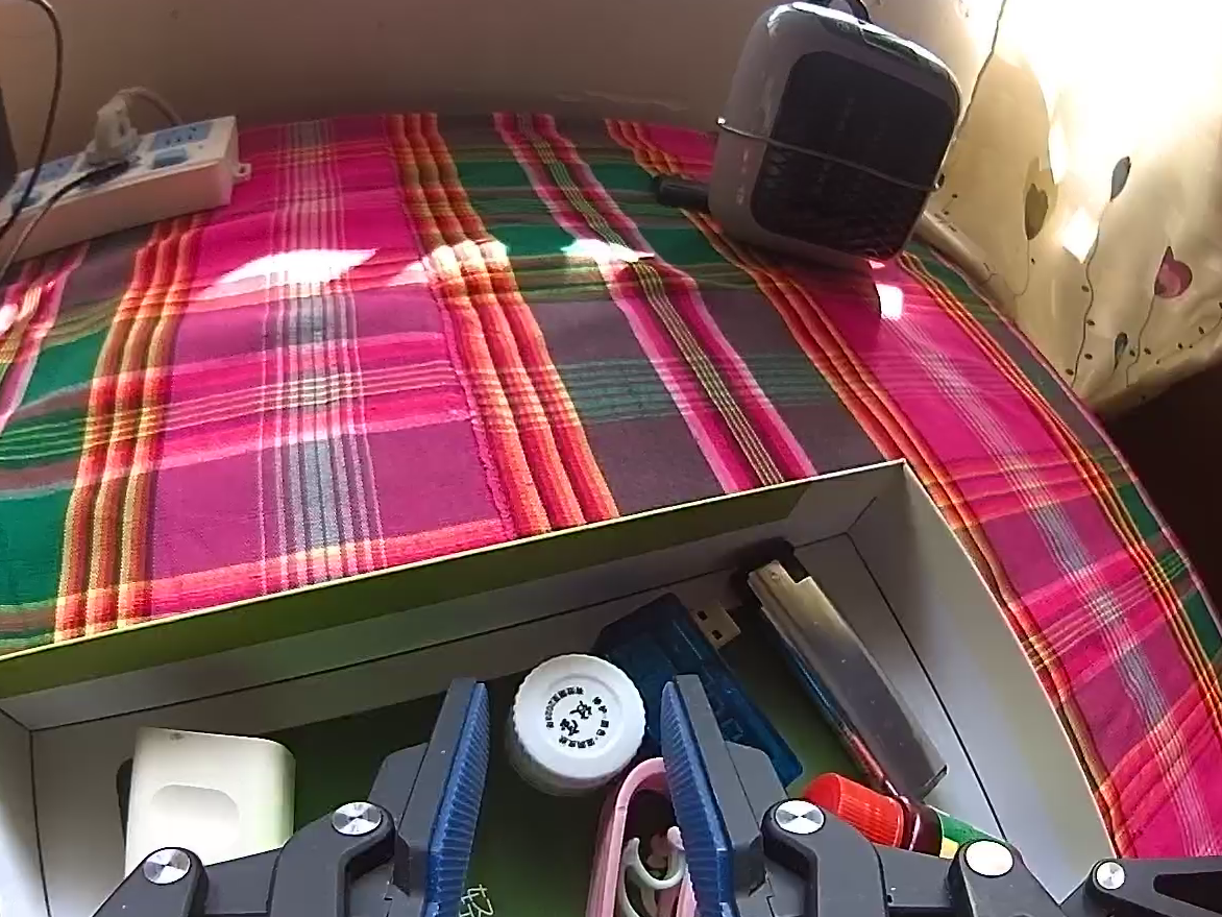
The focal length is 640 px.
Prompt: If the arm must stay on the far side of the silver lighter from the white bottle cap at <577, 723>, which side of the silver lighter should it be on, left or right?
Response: right

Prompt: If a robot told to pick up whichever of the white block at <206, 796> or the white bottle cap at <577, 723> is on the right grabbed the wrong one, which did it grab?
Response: the white block

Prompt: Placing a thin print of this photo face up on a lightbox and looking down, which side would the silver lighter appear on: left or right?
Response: right

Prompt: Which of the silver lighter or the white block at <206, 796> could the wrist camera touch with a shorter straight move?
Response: the white block

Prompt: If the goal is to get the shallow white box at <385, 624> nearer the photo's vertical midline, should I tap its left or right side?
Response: left

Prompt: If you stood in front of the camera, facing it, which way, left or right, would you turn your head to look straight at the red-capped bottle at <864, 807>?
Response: left

